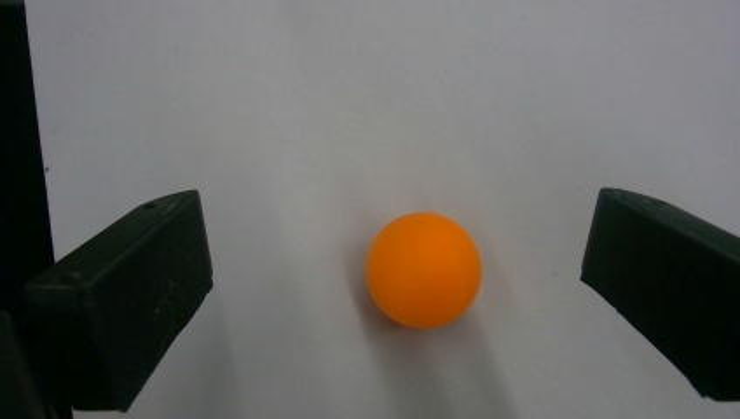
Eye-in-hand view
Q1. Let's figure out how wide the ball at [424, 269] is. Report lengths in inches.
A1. 1.5

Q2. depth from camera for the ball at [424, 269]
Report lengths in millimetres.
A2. 122

